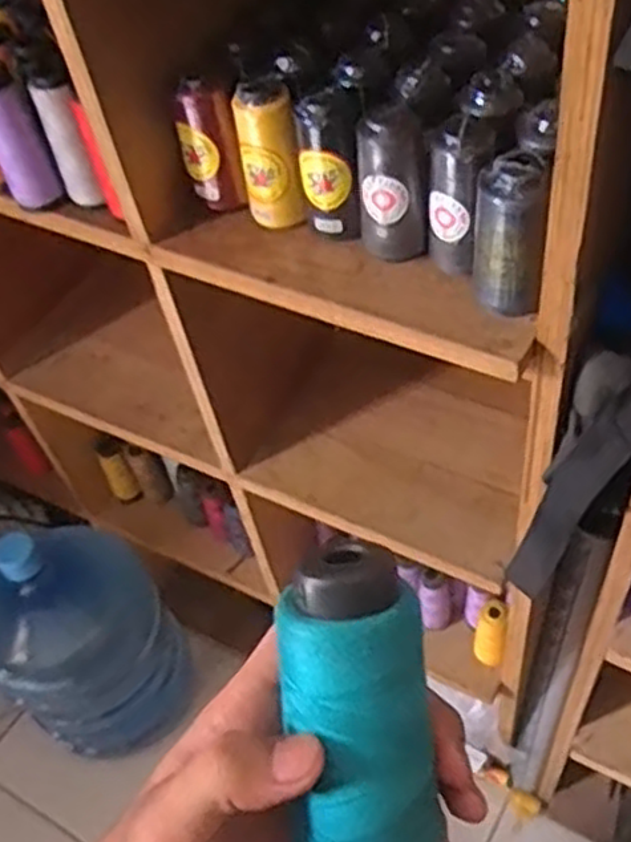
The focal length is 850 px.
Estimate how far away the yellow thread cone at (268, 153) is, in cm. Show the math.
Endpoints: (257, 78), (282, 229)
True span ~ 11.6 cm
Span in pixels = sqrt((282 - 257)**2 + (229 - 78)**2) = 153 px
Distance from the camera = focal length * true span / span in pixels = 850 * 11.6 / 153 = 64.4 cm
